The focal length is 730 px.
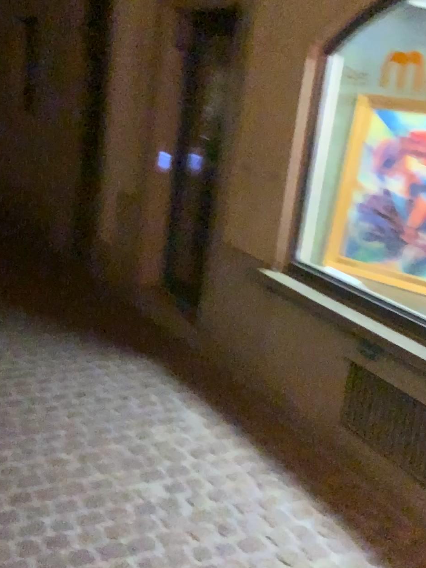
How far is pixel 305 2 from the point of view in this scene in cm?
354

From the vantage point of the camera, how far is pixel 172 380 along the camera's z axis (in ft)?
13.4

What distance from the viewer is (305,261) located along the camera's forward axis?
12.4 feet

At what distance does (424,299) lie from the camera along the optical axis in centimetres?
339

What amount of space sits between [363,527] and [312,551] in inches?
10.8

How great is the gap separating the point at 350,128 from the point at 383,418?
145cm

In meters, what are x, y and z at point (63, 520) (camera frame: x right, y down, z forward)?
(-0.55, 0.87, 2.73)

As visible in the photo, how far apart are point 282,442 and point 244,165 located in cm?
157

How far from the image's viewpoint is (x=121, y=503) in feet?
9.44

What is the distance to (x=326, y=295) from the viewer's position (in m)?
3.49

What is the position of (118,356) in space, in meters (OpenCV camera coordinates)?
(-0.57, 0.44, 4.40)

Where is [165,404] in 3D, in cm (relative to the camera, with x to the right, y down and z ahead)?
(-24, 61, 378)

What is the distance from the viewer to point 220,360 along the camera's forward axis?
14.3 feet

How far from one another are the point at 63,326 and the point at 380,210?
2.28m

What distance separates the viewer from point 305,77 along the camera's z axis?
354 centimetres

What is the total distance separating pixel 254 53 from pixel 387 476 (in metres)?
2.28

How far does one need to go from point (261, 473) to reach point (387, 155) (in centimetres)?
166

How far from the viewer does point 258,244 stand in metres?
4.03
